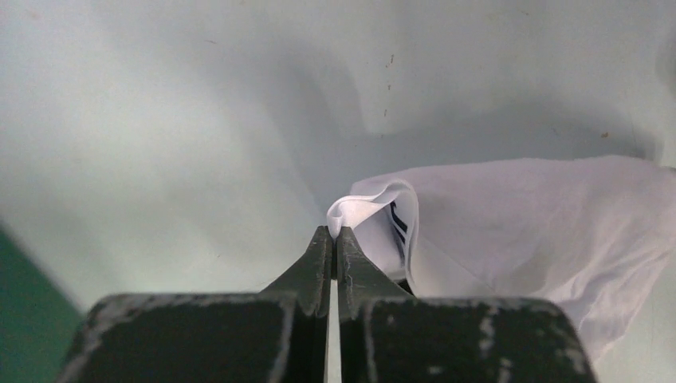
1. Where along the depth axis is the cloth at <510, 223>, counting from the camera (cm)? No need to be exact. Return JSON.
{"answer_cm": 22}
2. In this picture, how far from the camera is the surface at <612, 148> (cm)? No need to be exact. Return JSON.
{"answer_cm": 26}
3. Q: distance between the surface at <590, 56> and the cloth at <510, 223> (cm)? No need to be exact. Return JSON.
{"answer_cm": 14}
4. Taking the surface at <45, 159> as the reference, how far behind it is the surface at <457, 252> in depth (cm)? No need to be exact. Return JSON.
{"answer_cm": 4}
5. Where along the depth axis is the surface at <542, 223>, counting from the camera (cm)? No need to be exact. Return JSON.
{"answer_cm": 23}
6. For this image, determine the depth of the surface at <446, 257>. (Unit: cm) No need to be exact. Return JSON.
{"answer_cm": 22}
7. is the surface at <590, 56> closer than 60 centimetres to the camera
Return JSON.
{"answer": true}
